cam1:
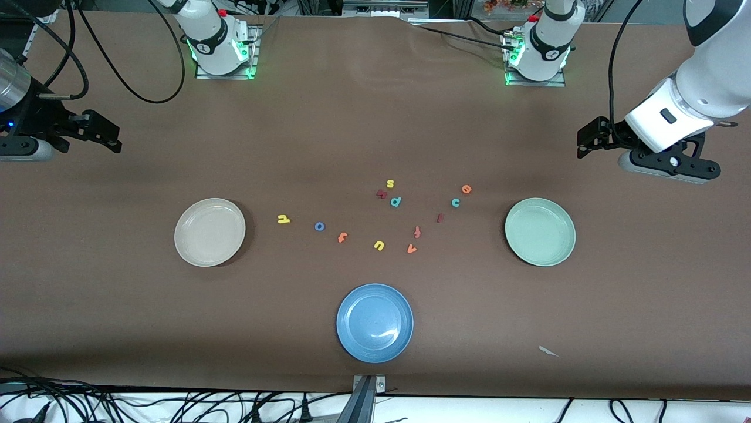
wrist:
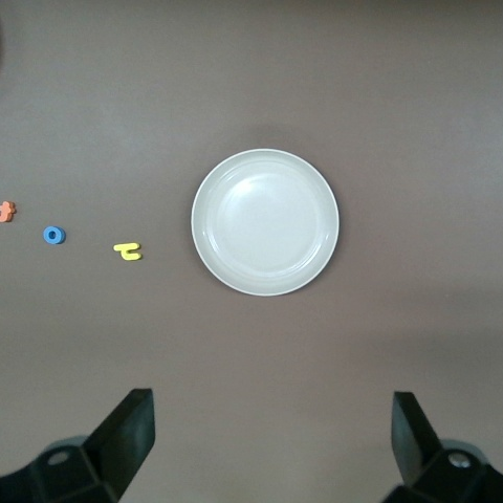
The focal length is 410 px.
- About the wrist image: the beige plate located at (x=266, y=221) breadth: 20.0 cm
